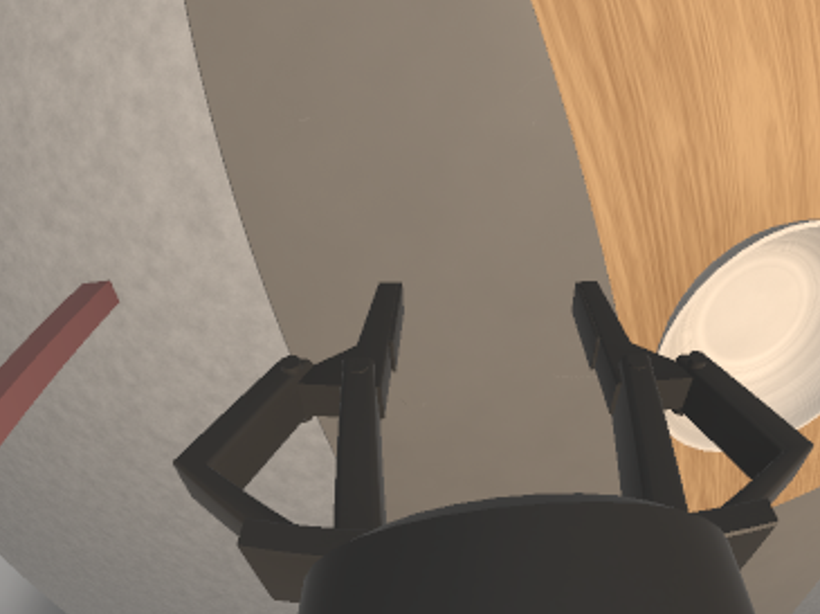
1. By how much, and which way, is the bowl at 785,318 off to the side of the gripper (cm)? No need to be exact. Count left as positive.
-20
2. Along the approach vector, what's the offset from the TCP to the bowl (cm)? No need to be exact.
10
3. I need to point straight at the spot at 713,133. How much left/right, how much up/down (cm)? No need to be exact. Positive means left and down.
-12, -2
4. Tool tip moves 8 centimetres along its heading. Still short of the spot at 470,187 afterwards?
yes
5. What distance along the pointing axis separates the jaws from the spot at 713,133 (cm)? No need to be exact.
11
6. Identify whether the end effector should move up or down in the wrist image to point at the bowl.
down
